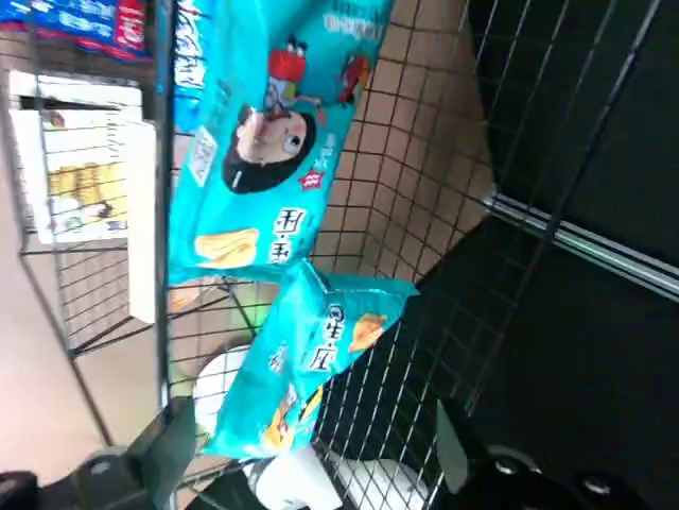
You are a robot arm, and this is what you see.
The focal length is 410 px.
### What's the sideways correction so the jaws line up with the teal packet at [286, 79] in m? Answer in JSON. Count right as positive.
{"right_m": -0.015}

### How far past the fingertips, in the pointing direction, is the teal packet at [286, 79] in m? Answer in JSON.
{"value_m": 0.037}

